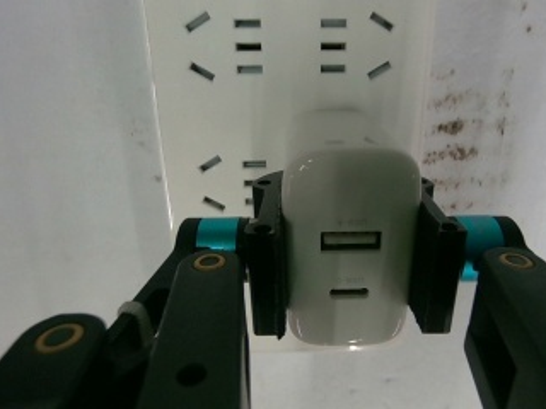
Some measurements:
the white charger z-depth ... 8.7 cm.
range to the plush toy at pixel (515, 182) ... Not in frame.
measured depth of the spot at (195, 121) ... 11.9 cm.
the spot at (203, 166) depth ... 12.4 cm.
power strip position in the image ... (284, 84)
